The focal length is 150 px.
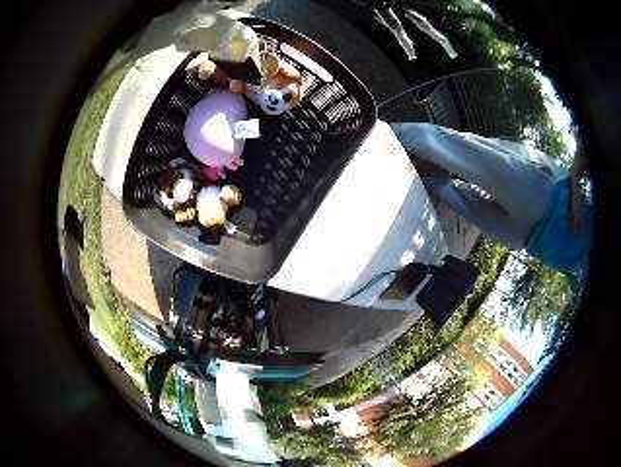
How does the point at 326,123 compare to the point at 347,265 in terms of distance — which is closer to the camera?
the point at 326,123

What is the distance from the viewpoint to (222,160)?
19.7cm

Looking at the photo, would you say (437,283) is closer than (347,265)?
No

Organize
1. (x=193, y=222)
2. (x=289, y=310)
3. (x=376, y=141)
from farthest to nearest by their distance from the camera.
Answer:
(x=289, y=310) > (x=376, y=141) > (x=193, y=222)

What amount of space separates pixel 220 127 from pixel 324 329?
1.983 meters

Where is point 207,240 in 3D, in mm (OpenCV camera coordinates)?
(-182, 16, 230)

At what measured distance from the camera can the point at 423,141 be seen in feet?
1.284

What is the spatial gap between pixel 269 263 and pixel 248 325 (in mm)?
486

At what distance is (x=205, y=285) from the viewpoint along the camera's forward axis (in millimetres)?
375

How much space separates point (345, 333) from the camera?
1851 mm

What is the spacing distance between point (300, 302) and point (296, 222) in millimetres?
1217

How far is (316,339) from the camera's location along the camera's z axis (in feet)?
5.529

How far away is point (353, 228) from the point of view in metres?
0.427

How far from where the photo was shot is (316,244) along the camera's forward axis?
0.414 meters

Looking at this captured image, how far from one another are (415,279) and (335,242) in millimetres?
665

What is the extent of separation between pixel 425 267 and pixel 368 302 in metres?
0.333

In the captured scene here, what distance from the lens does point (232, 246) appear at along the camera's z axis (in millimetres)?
279

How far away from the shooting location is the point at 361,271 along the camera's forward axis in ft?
1.750

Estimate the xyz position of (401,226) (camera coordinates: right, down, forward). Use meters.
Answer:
(0.350, -0.018, 0.498)

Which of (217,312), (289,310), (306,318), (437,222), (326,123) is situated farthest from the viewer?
(306,318)

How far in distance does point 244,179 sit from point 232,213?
77 mm

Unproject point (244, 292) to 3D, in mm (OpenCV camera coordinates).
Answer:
(-288, 262, 596)

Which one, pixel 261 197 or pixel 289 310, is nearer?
pixel 261 197
